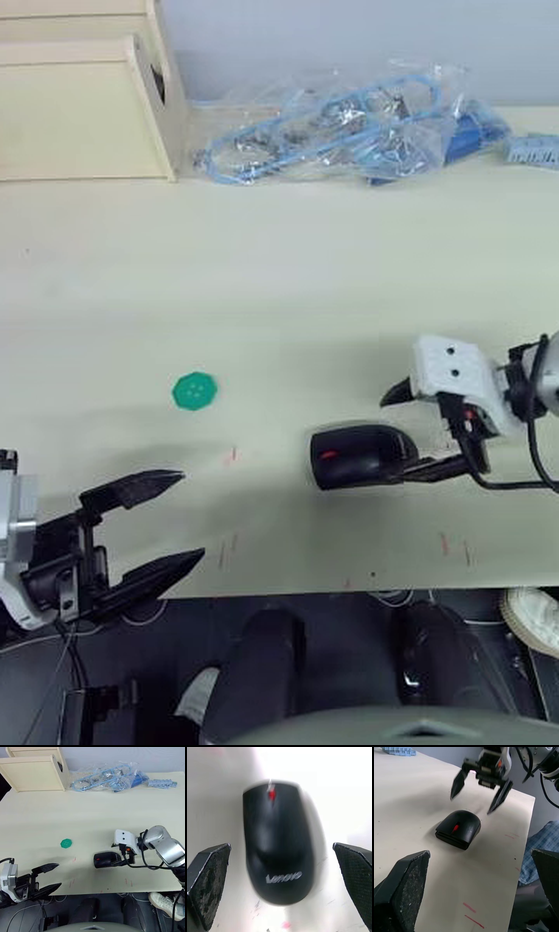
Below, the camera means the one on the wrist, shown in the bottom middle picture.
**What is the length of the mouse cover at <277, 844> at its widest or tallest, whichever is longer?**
about 10.9cm

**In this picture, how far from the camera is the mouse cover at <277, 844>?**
about 12.0cm

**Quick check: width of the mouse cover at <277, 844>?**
about 6.0cm

